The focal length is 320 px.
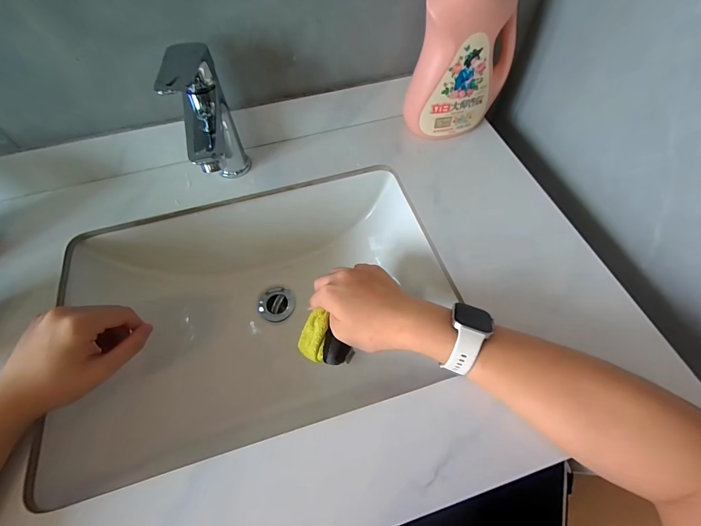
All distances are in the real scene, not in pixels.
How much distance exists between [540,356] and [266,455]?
257 millimetres

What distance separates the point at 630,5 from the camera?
34.7 centimetres

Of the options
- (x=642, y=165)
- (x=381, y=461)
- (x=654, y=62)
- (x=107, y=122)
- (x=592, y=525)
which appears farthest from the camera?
(x=592, y=525)

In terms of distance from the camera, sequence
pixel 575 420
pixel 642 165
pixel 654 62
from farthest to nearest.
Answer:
pixel 642 165 → pixel 654 62 → pixel 575 420

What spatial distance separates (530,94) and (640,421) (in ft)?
1.549

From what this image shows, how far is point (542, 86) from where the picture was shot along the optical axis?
0.481 meters

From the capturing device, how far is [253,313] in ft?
1.676

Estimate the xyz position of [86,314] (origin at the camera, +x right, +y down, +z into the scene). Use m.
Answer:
(-0.249, 0.048, 0.304)

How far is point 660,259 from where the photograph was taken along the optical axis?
38.1 cm

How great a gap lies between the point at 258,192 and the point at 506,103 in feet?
1.469

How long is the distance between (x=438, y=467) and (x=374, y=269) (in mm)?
196

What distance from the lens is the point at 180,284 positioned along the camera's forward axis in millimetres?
480

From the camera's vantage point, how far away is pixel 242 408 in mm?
412

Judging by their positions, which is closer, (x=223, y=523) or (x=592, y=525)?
(x=223, y=523)

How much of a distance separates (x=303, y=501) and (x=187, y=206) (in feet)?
1.196

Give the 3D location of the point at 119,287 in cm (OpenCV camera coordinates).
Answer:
(-30.6, 3.2, 42.6)

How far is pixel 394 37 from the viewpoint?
0.440 metres

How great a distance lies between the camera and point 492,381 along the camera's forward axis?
10.84 inches

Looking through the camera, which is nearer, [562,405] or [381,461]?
[562,405]

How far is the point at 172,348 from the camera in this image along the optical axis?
14.93 inches

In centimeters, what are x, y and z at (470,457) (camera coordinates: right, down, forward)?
(10.5, 17.1, 28.3)

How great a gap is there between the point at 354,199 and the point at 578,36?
354 mm
